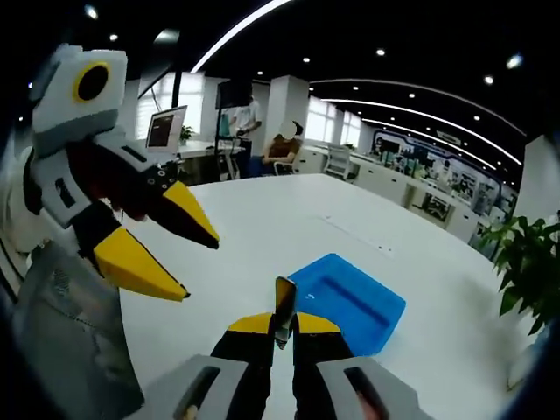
Q1. Estimate depth: the thin metal tweezers at (284, 302). Measure in feet.
A1. Close to 0.3 feet.

Q2. What depth would a depth sensor at the camera report for pixel (277, 348)? Measure in feet.
A2. It's 0.7 feet away.

Q3. Pixel (238, 202) — depth? Measure in feet.
A3. It's roughly 2.0 feet from the lens.

Q4. Camera distance of pixel (289, 140)? Measure in feet.
A4. About 6.9 feet from the camera.

Q5. Guess how far pixel (388, 159) is from the lens. Measure in feet.
A5. 14.0 feet, roughly.

Q6. Give me the difference in range between pixel (401, 167) and pixel (190, 110), the first being farther. Measure in feet.
A6. Close to 3.3 feet.

